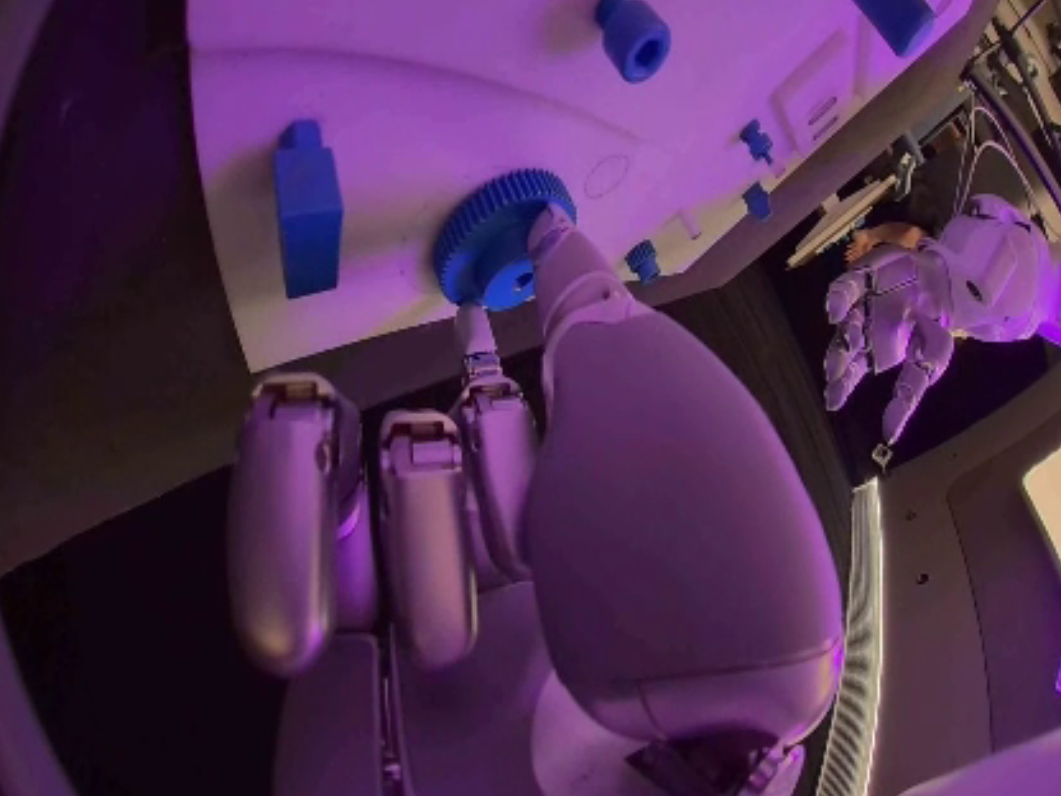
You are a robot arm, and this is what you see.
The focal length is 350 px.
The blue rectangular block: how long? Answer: 3.1 cm
